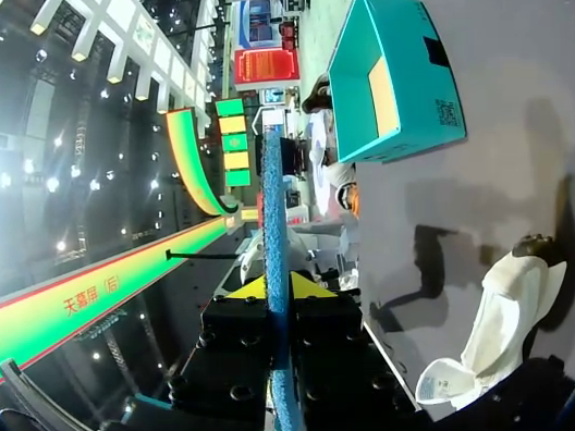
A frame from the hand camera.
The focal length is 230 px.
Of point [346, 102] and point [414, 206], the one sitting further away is point [346, 102].
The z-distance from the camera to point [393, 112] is 0.507 m.
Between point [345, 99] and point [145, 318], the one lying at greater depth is point [145, 318].
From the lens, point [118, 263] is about 4.712 m away.
